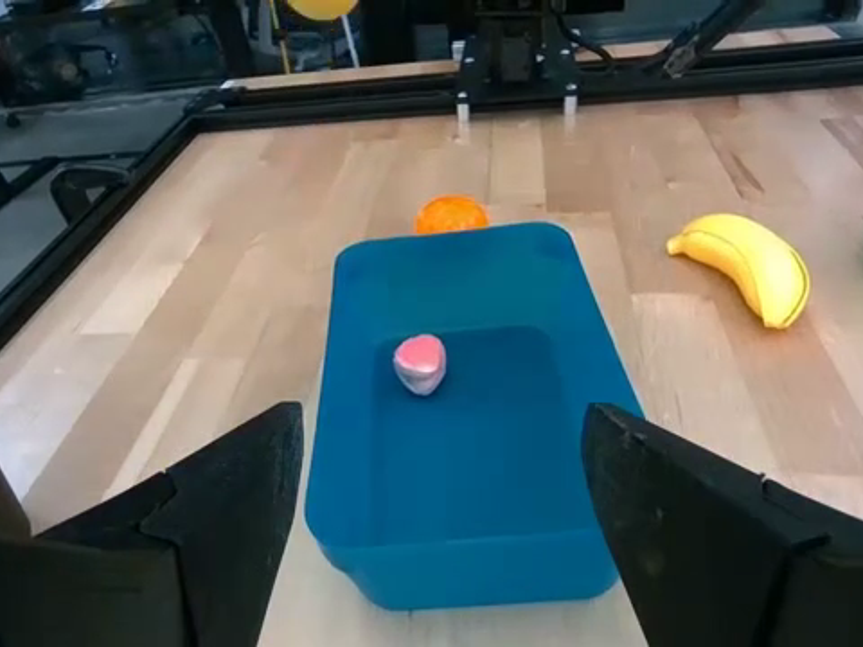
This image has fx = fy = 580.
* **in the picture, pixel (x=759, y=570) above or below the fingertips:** Below.
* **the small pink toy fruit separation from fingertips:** 8 inches.
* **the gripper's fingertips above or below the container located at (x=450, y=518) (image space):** Above.
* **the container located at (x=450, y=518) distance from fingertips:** 7 inches.
